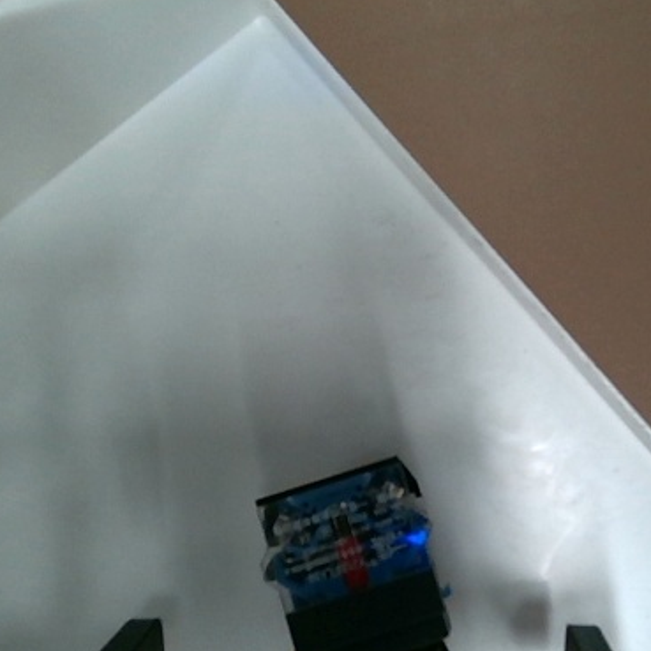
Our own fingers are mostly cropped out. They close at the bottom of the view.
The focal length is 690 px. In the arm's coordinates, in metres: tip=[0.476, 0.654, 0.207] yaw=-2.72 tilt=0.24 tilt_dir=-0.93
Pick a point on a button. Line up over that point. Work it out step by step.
Button: pixel (355, 565)
Going straight down, the gripper lands at: (370, 641)
Error right in the picture: about -0.001 m
Error up in the picture: about 0.021 m
Picture right, in the arm's axes = (cos(yaw), sin(yaw)) = (cos(-2.72), sin(-2.72)) = (-0.912, -0.409)
Picture up, in the arm's axes = (-sin(yaw), cos(yaw)) = (0.409, -0.912)
Move = error right * picture right + error up * picture up = -0.001 * (-0.912, -0.409) + 0.021 * (0.409, -0.912) = (0.010, -0.019) m
New position = tip + move = (0.476, 0.654) + (0.010, -0.019) = (0.486, 0.635) m
Length of the move = sqrt(0.010^2 + (-0.019)^2) = 0.021 m
Lined up already (within 0.02 m)? 0.021 >= 0.02, so no
